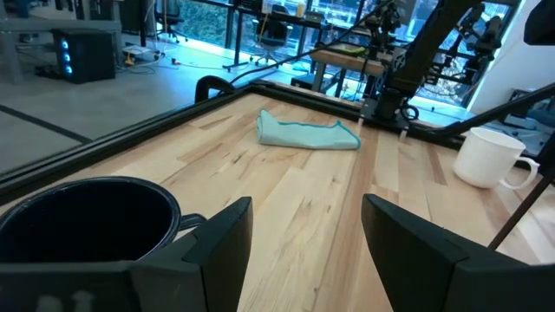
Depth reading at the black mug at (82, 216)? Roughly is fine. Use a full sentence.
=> Relative to the camera, the black mug at (82, 216) sits at a depth of 0.21 meters.
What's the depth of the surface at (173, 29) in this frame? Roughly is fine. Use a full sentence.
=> The surface at (173, 29) has a depth from the camera of 4.69 meters.
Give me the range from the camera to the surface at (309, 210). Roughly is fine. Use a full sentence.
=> The image puts the surface at (309, 210) at a depth of 0.37 meters.
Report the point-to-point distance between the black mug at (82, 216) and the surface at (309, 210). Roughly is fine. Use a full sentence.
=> The black mug at (82, 216) and the surface at (309, 210) sit about 0.25 meters from each other.
